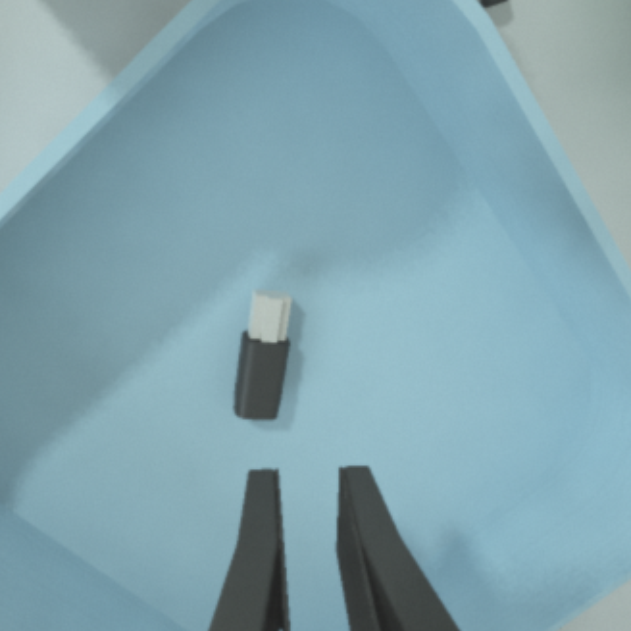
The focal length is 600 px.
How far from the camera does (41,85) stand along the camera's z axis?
0.17 meters

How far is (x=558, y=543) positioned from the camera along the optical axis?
0.23 metres

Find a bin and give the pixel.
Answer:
[129,312]

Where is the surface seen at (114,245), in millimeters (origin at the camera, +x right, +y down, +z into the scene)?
(-63, -22, 182)

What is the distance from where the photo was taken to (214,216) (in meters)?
0.19

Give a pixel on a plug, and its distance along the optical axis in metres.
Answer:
(262, 356), 0.193 metres

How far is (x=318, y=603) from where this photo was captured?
0.25m

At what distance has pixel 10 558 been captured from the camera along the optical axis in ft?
0.61

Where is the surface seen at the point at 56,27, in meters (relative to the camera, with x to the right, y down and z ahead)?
(-0.071, -0.078, 0.163)

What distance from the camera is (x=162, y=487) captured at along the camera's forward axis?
0.21 m

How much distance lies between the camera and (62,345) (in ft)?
0.62

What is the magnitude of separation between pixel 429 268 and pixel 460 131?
4.7cm

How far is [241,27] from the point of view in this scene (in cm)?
17.2
